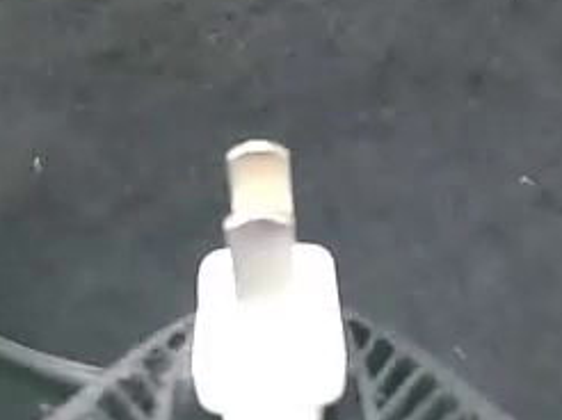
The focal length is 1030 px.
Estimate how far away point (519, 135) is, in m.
0.229
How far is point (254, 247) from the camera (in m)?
0.114
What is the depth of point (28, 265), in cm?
21.2
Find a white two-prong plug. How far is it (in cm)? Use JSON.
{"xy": [259, 322], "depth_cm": 11.7}
